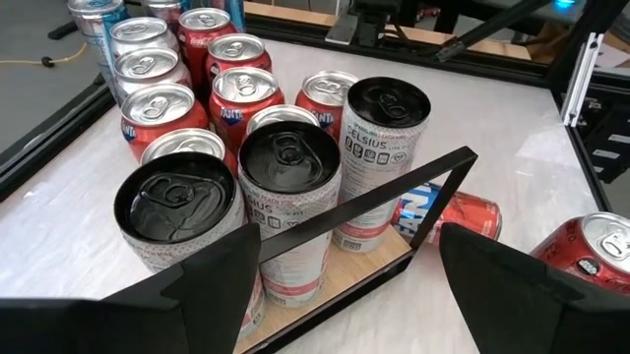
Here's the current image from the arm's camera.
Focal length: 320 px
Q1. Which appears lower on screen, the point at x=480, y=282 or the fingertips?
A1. the point at x=480, y=282

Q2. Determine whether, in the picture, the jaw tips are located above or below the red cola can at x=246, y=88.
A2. below

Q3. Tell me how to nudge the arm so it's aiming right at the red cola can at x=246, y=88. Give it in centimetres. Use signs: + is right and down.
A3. (-6.9, -3.7)

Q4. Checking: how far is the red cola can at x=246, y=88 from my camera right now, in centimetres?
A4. 26.0

